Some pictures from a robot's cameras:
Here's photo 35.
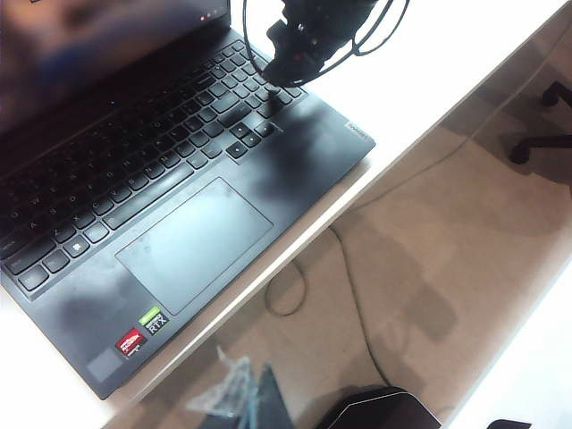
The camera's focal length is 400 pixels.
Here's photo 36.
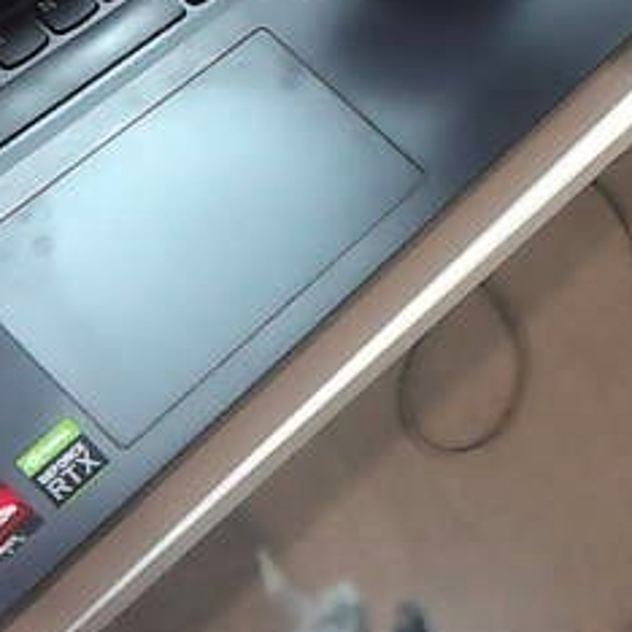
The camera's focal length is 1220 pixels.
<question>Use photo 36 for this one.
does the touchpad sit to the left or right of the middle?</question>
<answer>left</answer>
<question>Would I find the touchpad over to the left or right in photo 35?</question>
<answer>left</answer>
